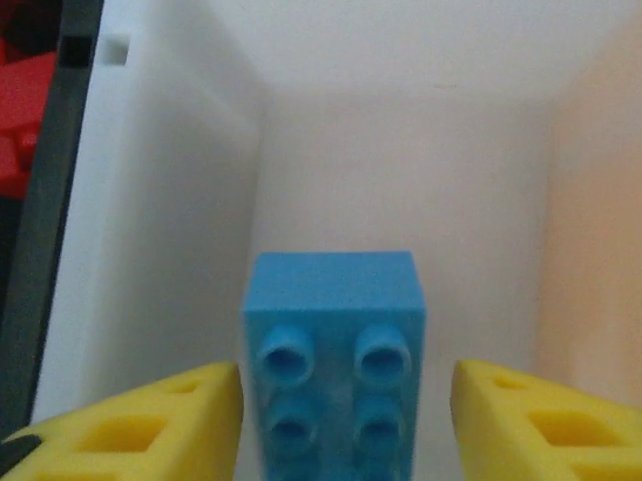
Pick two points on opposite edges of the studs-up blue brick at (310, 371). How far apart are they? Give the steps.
Actual size: about 3.1 cm
Endpoints: (251, 371), (419, 371)
Size in pixels = 419 - 251 = 168 px
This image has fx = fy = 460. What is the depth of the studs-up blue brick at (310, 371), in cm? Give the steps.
Depth = focal length * actual size / size in pixels = 460 * 3.1 / 168 = 8.5 cm
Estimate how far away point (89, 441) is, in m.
0.07
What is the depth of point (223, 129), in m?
0.13
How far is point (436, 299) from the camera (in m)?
0.15
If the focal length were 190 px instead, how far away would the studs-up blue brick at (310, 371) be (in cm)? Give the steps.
Depth = focal length * actual size / size in pixels = 190 * 3.1 / 168 = 3.5 cm
